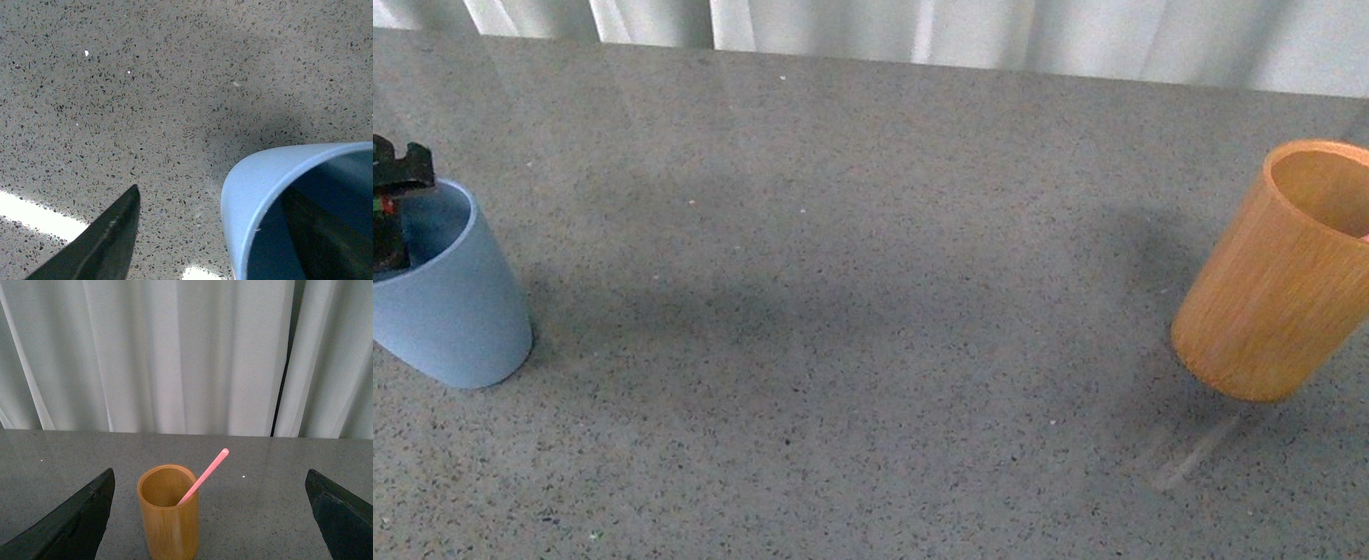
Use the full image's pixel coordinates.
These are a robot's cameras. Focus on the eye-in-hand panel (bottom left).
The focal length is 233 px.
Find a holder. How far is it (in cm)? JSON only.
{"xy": [168, 513], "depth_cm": 27.6}
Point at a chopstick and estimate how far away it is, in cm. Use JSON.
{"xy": [204, 475], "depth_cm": 26.1}
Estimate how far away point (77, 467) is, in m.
0.54
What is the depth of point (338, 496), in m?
0.08
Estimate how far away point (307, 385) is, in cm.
56.2
